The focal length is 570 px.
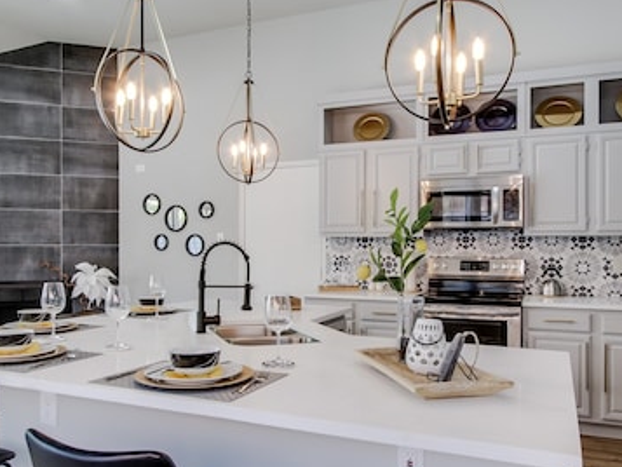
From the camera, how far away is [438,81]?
73.8 inches

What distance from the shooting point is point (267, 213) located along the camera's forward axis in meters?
5.69

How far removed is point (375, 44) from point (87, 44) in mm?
3314

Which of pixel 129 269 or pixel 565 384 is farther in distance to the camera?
pixel 129 269

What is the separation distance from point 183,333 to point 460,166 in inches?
109

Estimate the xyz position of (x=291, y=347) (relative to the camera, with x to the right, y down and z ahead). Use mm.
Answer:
(-75, 446, 2188)

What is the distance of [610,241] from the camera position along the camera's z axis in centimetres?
437

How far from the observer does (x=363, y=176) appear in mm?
4826

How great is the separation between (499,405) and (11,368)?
1450 millimetres

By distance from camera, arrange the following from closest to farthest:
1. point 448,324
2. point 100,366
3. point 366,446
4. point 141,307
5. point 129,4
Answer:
point 366,446 → point 100,366 → point 141,307 → point 448,324 → point 129,4

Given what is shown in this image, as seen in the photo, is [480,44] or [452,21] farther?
[480,44]

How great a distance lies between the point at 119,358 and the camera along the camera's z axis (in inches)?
77.6

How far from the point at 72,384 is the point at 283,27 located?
188 inches

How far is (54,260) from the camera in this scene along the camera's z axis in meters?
6.24

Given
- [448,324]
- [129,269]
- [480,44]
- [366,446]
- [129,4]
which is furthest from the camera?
[129,269]

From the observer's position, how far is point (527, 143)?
170 inches

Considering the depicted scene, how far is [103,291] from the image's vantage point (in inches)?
231

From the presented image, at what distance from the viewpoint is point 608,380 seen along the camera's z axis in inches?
147

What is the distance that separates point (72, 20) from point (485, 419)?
19.3 feet

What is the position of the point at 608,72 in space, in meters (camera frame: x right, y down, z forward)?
(2.10, -1.12, 4.19)

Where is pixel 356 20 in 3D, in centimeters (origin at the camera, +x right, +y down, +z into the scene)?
(41, -193, 540)

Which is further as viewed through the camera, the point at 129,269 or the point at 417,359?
the point at 129,269

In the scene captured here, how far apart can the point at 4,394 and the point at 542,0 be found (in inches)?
185
